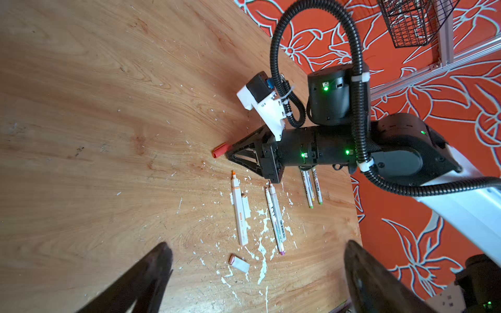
In the end effector's frame, the pale grey pen cap's up/down displacement from the approach line is 19.9 cm down.
The side offset from the fingertips to the pale grey pen cap works out to 2.1 cm to the left.
